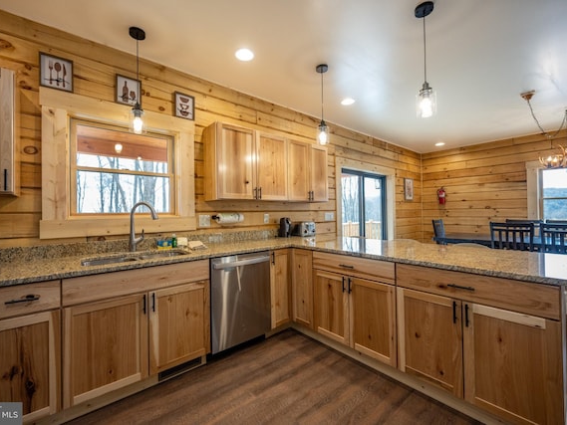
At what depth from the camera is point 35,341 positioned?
136 cm

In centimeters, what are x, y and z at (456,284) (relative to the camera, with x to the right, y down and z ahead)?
(99, 41, 157)

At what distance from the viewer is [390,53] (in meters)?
2.33

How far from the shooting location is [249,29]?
1980 mm

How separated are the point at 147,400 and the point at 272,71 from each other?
9.42 feet

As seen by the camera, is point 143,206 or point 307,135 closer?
point 143,206

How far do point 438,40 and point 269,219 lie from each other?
2293 mm

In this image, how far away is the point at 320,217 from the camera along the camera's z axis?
389 centimetres

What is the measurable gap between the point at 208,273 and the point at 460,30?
8.76 ft

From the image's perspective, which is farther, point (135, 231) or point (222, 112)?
point (222, 112)

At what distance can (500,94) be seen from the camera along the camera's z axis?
3.21 m

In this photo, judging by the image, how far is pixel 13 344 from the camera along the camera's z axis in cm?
131

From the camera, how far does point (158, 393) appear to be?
1767 mm

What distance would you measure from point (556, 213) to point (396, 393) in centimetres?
500

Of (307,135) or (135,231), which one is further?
(307,135)

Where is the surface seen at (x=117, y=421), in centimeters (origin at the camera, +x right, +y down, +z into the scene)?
(-99, 124, 153)

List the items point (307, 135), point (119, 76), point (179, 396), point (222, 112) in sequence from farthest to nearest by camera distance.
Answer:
point (307, 135) > point (222, 112) > point (119, 76) > point (179, 396)

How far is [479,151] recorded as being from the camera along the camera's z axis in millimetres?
5423

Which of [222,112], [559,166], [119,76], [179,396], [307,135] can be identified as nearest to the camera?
[179,396]

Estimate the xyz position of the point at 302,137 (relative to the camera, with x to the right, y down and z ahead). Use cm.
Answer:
(25, -104, 370)

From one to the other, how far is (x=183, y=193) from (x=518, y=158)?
19.1ft

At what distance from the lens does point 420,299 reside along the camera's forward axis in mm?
1735

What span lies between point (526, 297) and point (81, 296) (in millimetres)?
2363
